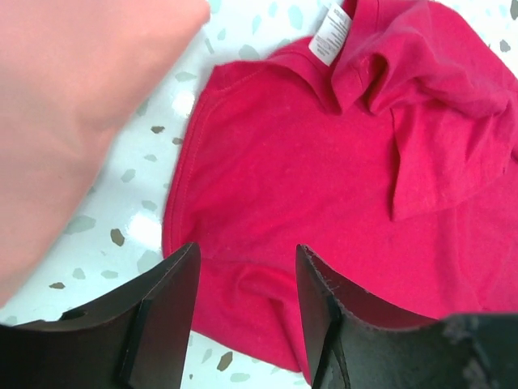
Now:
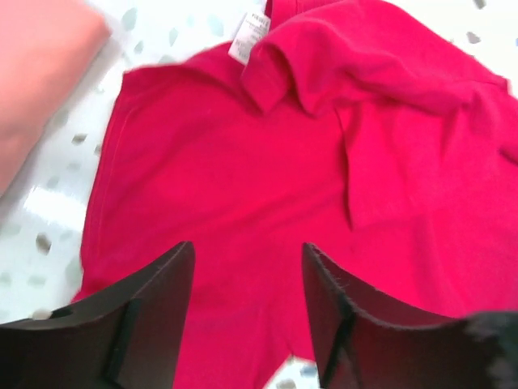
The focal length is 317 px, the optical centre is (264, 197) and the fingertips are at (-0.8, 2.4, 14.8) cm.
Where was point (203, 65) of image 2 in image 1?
[290, 62]
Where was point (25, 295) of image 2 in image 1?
[99, 289]
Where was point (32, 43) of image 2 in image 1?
[143, 32]
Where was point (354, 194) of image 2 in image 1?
[399, 189]
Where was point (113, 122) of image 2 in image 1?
[197, 116]
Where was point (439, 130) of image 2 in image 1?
[469, 132]
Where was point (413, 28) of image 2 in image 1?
[469, 37]
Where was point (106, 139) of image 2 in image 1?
[188, 134]
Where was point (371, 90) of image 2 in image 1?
[430, 95]
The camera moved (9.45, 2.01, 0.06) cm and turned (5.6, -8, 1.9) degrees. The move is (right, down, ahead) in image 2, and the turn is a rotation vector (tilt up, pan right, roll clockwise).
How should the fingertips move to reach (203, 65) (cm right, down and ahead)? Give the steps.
Same point in image 1: (290, 62)
Lens distortion: small
With the camera's turn undone = (290, 62) rotated by (-5.6, 8, -1.9) degrees = (330, 94)
Disparity in x = 330 - 203 = 127 px
Pixels from centre = 330 - 264 = 66 px
Depth = (focal length × move right - pixels from centre × move ahead) / disparity = (317 × 9.45 - 66 × 0.06) / 127 = (2995.65 - 3.96) / 127 = 2991.69 / 127 = 23.6 cm
Right of the camera = (x - centre x) × depth / focal length = (203 - 264) × 23.6 / 317 = -4.5 cm
Down from the camera = (y - centre y) × depth / focal length = (65 - 197) × 23.6 / 317 = -9.8 cm
Offset = (right, down, depth) - fingertips = (-4.5, -9.8, 23.6) - (-0.8, 2.4, 14.8) = (-3.7, -12.2, 8.8) cm
Would the fingertips close on that exact spot? no
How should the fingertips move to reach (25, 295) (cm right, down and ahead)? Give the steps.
Same point in image 1: (99, 289)
Lens distortion: small
With the camera's turn undone = (99, 289) rotated by (-5.6, 8, -1.9) degrees = (151, 322)
Disparity in x = 151 - 25 = 126 px
Pixels from centre = 151 - 264 = -113 px
Depth = (focal length × move right - pixels from centre × move ahead) / disparity = (317 × 9.45 - (-113) × 0.06) / 126 = (2995.65 - (-6.78)) / 126 = 3002.43 / 126 = 23.8 cm
Right of the camera ≈ -18.2 cm
Down from the camera ≈ 7.5 cm
Offset = (right, down, depth) - fingertips = (-18.2, 7.5, 23.8) - (-0.8, 2.4, 14.8) = (-17.4, 5.1, 9.0) cm
Would the fingertips close on that exact spot? no
